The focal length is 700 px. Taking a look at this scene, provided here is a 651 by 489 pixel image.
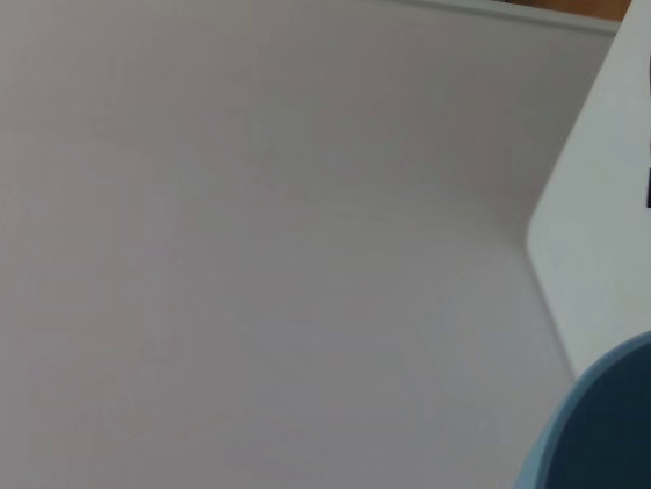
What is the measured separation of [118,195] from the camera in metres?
0.648

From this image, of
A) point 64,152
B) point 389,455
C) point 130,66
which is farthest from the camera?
point 130,66

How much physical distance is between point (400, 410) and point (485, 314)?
0.148m

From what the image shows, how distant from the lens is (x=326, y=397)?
0.546 metres

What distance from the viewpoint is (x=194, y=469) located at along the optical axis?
47.8 cm

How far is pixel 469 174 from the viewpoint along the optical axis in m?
0.804

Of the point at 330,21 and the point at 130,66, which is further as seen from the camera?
the point at 330,21

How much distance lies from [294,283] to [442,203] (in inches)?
8.58

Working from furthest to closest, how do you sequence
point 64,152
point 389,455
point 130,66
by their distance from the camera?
point 130,66 > point 64,152 > point 389,455

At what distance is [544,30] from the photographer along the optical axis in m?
1.097

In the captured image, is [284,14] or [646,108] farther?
[284,14]

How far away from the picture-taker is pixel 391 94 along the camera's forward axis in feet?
2.929

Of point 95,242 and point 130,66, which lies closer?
point 95,242

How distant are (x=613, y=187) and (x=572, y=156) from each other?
83 mm

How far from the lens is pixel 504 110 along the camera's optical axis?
3.009 feet

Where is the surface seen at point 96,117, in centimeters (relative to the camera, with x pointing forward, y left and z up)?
(72.6, 23.4, 13.0)

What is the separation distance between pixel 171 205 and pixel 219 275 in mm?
97

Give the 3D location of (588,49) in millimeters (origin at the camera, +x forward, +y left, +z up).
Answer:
(1110, -408, 303)

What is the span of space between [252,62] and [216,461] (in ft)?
1.817

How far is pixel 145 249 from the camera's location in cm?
61.0

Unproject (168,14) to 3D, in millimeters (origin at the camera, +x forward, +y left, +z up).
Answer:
(936, 207, 304)

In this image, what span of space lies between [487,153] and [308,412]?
440mm

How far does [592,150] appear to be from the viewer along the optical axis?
61.8 cm
